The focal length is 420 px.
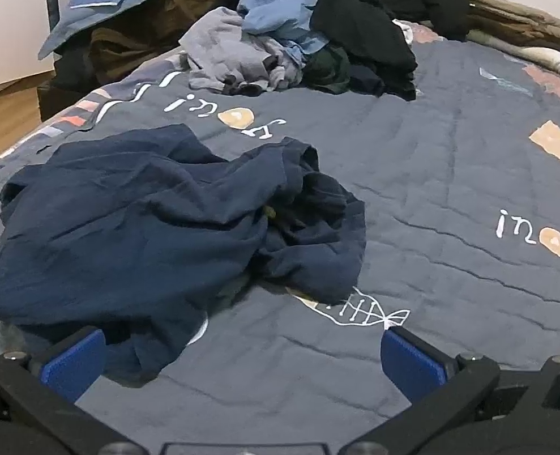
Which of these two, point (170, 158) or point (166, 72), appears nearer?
point (170, 158)

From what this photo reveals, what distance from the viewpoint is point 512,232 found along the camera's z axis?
0.557 m

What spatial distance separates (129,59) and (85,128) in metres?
0.490

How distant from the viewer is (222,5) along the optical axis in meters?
0.862

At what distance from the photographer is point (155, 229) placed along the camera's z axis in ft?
1.317

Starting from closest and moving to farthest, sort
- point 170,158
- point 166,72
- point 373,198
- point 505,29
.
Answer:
point 170,158 < point 373,198 < point 166,72 < point 505,29

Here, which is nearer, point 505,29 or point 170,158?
point 170,158

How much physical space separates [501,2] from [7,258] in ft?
5.359

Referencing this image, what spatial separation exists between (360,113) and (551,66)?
42.10 inches

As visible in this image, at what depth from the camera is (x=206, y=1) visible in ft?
3.575

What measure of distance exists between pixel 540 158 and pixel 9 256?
927 mm

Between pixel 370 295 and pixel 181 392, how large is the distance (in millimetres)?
219

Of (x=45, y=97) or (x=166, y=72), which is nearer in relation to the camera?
(x=166, y=72)

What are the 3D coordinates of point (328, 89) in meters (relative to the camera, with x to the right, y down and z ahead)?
(0.100, -0.276, 0.812)

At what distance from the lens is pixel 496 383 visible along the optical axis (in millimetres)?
79

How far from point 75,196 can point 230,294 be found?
0.608ft

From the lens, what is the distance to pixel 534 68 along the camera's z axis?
1225 millimetres

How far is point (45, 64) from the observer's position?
1.643 metres

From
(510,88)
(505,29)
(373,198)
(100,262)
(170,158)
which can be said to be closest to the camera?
(100,262)

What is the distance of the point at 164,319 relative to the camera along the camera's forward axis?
0.340 meters

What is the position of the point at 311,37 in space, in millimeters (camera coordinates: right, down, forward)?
(67, -368, 758)

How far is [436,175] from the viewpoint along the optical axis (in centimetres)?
63.0

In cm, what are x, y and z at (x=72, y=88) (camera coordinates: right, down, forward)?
(-59.0, -40.4, 106.0)
